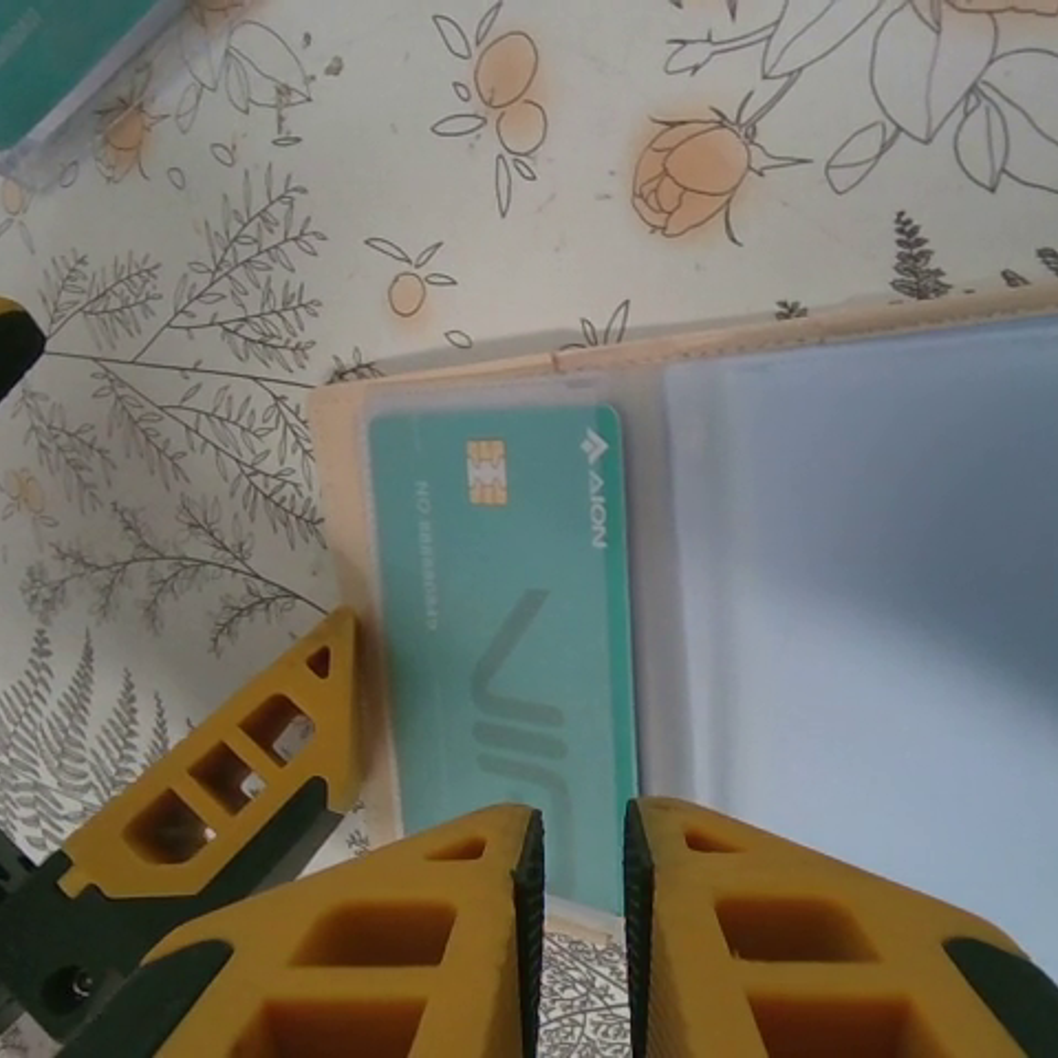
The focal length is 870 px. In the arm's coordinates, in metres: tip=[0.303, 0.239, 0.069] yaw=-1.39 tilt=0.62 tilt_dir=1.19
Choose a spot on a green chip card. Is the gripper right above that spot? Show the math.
Green chip card: at (501, 638)
Where the gripper would land: (747, 708)
Error right in the image: about -0.046 m
Error up in the image: about 0.005 m
Image right, in the arm's axes = (cos(yaw), sin(yaw)) = (cos(-1.39), sin(-1.39)) = (0.180, -0.984)
Image up, in the arm's axes = (-sin(yaw), cos(yaw)) = (0.984, 0.180)
Move = error right * image right + error up * image up = -0.046 * (0.180, -0.984) + 0.005 * (0.984, 0.180) = (-0.003, 0.046) m
New position = tip + move = (0.303, 0.239) + (-0.003, 0.046) = (0.300, 0.285) m
Length of the move = sqrt((-0.003)^2 + 0.046^2) = 0.046 m
Lined up (within 0.02 m)? 0.046 >= 0.02, so no
